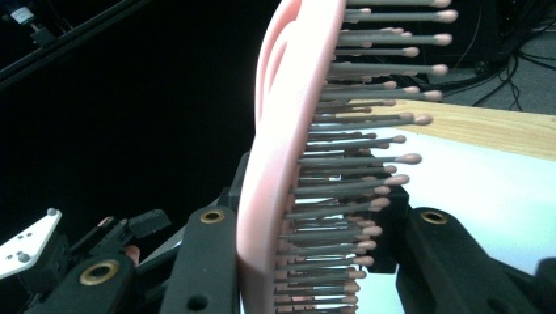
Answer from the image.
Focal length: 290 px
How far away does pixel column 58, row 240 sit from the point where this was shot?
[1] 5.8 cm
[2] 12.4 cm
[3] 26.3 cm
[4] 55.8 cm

3

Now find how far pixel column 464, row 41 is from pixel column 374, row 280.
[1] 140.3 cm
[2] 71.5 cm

1

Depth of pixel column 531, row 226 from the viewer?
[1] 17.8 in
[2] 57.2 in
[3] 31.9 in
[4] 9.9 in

4

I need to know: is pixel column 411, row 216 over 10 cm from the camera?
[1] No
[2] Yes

1

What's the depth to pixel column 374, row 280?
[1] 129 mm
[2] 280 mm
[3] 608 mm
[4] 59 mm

2

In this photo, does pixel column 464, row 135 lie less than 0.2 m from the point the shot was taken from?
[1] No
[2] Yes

1

